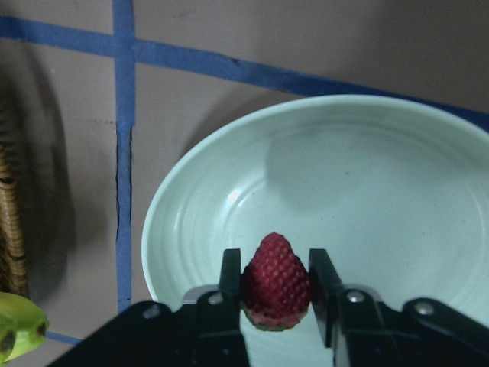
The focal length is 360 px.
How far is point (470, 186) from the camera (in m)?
0.160
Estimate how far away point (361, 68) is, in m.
0.152
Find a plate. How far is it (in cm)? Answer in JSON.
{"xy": [372, 180], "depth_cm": 17.1}
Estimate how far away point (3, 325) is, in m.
0.155
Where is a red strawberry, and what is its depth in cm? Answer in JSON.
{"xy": [276, 292], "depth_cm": 13.5}
